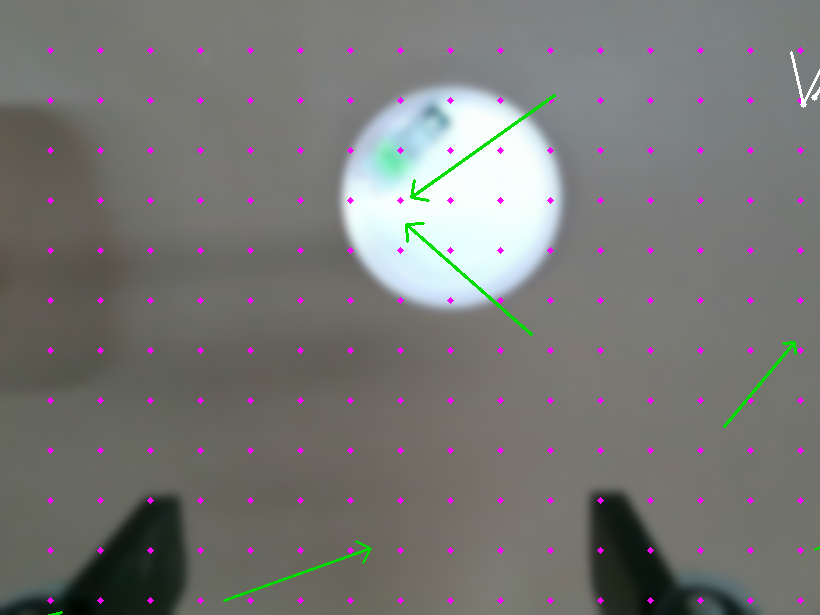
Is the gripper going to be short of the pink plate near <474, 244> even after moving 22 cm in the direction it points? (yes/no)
yes
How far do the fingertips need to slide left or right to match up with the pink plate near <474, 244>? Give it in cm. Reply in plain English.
5.1 cm right to line up with the pink plate near <474, 244>.
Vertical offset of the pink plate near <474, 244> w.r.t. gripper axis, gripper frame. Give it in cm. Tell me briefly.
Roughly 1.8 cm up.
